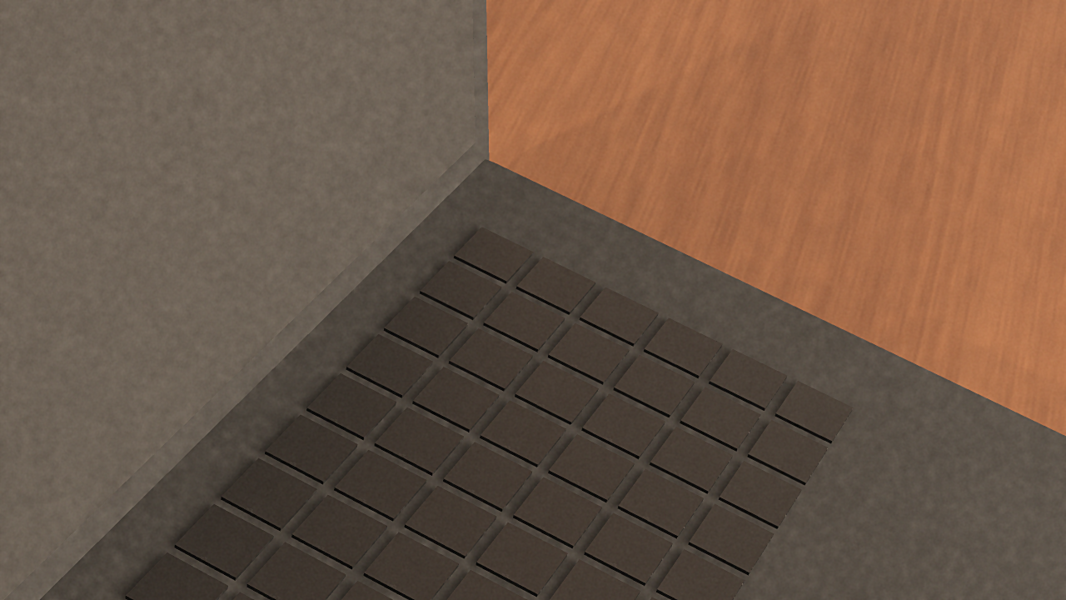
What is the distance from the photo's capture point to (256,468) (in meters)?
0.529

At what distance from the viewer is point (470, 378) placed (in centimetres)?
57.1

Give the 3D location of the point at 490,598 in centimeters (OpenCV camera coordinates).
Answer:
(-1.0, 6.7, 51.4)

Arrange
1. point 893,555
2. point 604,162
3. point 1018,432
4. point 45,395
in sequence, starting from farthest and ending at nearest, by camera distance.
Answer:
point 604,162 > point 1018,432 > point 893,555 > point 45,395

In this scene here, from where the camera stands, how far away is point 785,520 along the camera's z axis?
0.555 meters

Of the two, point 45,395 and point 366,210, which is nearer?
point 45,395

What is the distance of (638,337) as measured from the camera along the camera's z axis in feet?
1.953

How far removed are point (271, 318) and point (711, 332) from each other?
0.123m

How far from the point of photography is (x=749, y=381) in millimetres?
591

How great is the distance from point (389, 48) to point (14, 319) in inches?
5.99

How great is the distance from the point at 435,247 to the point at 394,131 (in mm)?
38

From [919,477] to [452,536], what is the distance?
12.8cm

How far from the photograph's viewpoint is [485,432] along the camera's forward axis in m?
0.555

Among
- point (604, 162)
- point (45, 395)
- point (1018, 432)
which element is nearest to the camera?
point (45, 395)

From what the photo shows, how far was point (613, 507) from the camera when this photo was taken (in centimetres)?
54.6

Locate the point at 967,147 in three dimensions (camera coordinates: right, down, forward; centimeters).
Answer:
(13.8, -4.8, 72.3)

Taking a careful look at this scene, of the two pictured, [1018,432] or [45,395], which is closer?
[45,395]

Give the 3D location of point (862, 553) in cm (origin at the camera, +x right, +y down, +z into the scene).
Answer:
(8.0, 6.1, 55.2)

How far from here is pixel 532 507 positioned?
53.9 centimetres

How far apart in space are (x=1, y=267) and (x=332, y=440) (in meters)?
0.119

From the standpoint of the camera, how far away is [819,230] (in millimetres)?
672
